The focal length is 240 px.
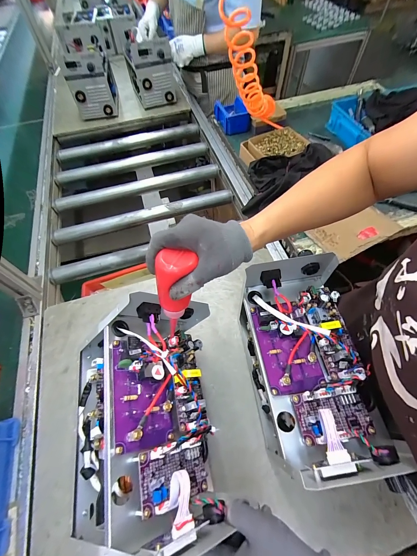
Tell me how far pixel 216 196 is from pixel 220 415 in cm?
63.6

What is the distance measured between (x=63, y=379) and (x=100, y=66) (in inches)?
43.23

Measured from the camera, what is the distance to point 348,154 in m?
0.311

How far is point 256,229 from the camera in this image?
298 mm

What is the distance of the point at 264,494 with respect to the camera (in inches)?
16.40

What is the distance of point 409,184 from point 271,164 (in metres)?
0.510

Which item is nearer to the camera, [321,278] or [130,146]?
[321,278]

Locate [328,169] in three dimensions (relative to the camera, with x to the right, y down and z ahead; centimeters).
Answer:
(15.2, -13.8, 30.6)

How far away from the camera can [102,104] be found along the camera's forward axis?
1021mm

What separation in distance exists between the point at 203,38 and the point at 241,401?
128.6 cm

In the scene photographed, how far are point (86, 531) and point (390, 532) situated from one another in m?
0.466

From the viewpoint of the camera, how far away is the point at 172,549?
0.222 metres

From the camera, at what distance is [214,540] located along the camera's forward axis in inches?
9.60

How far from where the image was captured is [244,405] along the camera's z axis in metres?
0.471

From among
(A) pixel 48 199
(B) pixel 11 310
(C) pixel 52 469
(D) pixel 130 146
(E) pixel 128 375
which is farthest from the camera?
(D) pixel 130 146

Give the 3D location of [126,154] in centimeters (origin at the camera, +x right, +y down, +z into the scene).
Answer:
(-36.2, -54.6, 106.9)

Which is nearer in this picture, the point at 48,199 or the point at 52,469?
the point at 52,469

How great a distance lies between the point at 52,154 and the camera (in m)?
1.016

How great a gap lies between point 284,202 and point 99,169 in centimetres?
87.8

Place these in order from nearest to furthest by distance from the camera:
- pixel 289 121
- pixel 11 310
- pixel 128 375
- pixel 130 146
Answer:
pixel 128 375, pixel 11 310, pixel 289 121, pixel 130 146

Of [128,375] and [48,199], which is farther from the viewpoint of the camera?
[48,199]

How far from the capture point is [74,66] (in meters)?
0.911

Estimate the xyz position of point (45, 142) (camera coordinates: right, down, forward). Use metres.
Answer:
(-0.686, -0.572, 1.020)
